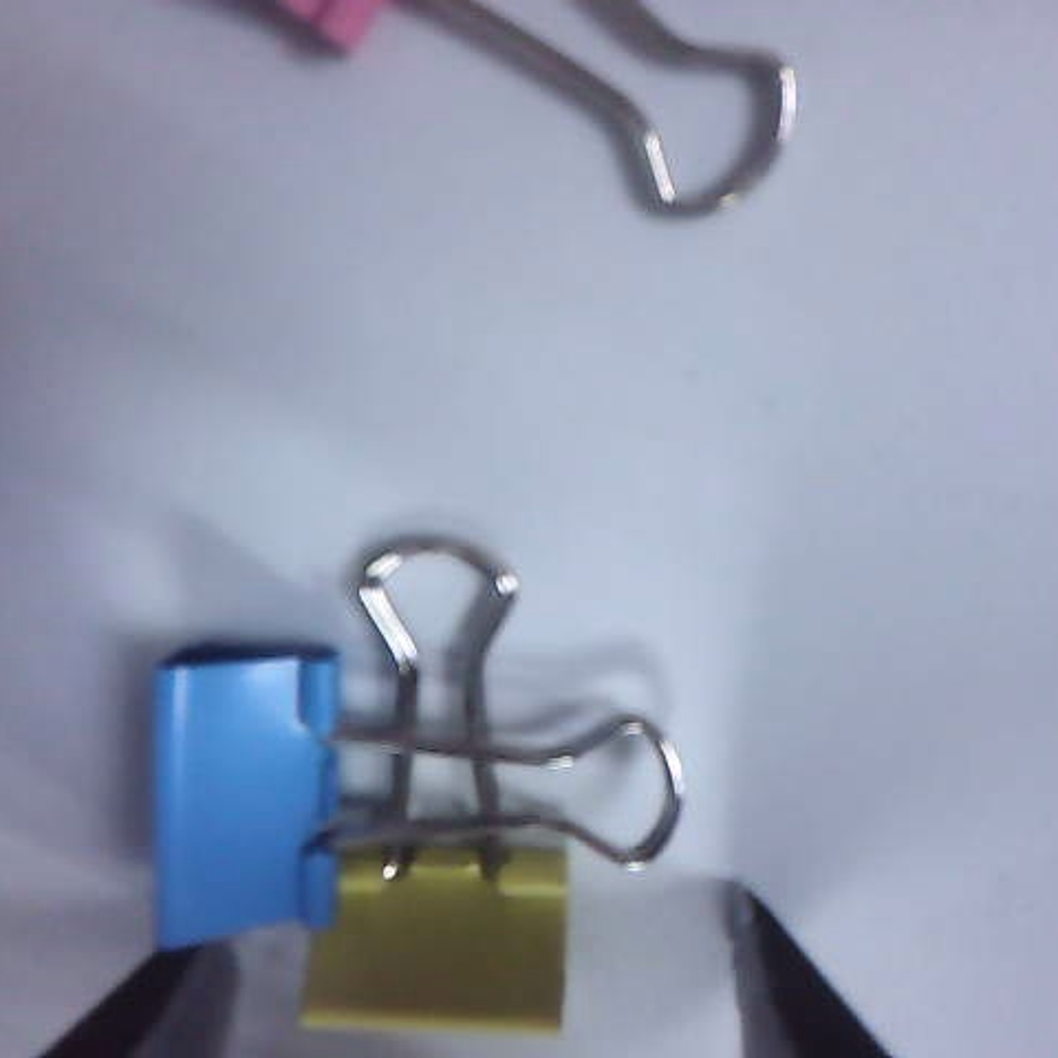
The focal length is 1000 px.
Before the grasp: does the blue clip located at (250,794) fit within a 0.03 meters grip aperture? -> Yes
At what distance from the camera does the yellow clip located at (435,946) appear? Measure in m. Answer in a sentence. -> Relative to the camera, the yellow clip located at (435,946) sits at a depth of 0.10 meters.
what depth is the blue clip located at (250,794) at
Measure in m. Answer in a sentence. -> In this image, the depth of the blue clip located at (250,794) is roughly 0.09 meters.
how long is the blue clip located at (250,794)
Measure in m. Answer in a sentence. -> Lengthwise, the blue clip located at (250,794) comes in at around 0.03 meters.
